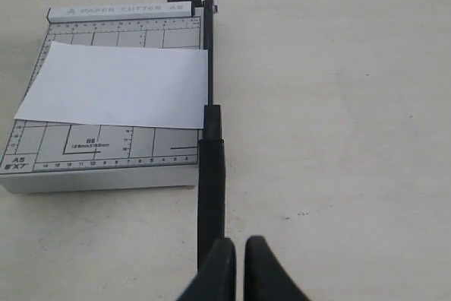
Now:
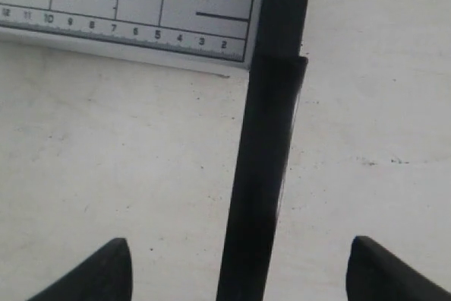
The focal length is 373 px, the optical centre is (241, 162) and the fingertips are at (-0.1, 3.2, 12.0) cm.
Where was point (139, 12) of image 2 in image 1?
[141, 153]
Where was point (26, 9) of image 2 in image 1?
[81, 161]
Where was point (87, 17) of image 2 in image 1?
[114, 159]
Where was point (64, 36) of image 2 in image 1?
[100, 169]
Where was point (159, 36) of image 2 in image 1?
[152, 160]
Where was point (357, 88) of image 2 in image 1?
[267, 180]
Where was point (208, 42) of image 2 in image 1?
[178, 159]
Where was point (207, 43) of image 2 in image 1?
[178, 159]
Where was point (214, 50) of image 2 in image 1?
[182, 161]
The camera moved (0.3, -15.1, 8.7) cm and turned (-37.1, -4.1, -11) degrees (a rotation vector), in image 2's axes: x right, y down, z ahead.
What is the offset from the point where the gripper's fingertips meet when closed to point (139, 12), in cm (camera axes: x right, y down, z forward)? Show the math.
Same point in image 1: (141, 153)
Lens distortion: small
Corrected for the turn = (141, 153) rotated by (37.1, 4.1, 11) degrees = (178, -155)
Parallax in y = -155 - 12 = -167 px
Pixels from centre = -155 - 162 = -317 px
Depth = (focal length * move down - pixels from centre * move ahead) / parallax = (373 * (-15.1) - (-317) * 8.7) / (-167) = (-5632.3 - (-2757.9)) / (-167) = -2874.4 / (-167) = 17.2 cm
Right of the camera = (x - centre x) * depth / focal length = (139 - 241) * 17.2 / 373 = -4.7 cm
Down from the camera = (y - centre y) * depth / focal length = (12 - 162) * 17.2 / 373 = -6.9 cm
From the fingertips = (right, down, depth) - fingertips = (-4.7, -6.9, 17.2) - (-0.1, 3.2, 12.0) = (-4.6, -10.1, 5.2) cm
Is that point where the fingertips would close? no
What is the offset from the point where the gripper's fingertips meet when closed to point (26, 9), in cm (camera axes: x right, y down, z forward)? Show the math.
Same point in image 1: (81, 161)
Lens distortion: small
Corrected for the turn = (81, 161) rotated by (37.1, 4.1, 11) degrees = (103, -156)
Parallax in y = -156 - 9 = -165 px
Pixels from centre = -156 - 162 = -318 px
Depth = (focal length * move down - pixels from centre * move ahead) / parallax = (373 * (-15.1) - (-318) * 8.7) / (-165) = (-5632.3 - (-2766.6)) / (-165) = -2865.7 / (-165) = 17.4 cm
Right of the camera: about -9.9 cm
Down from the camera: about -7.0 cm
From the fingertips = (right, down, depth) - fingertips = (-9.9, -7.0, 17.4) - (-0.1, 3.2, 12.0) = (-9.8, -10.2, 5.4) cm
Is that point where the fingertips would close? no
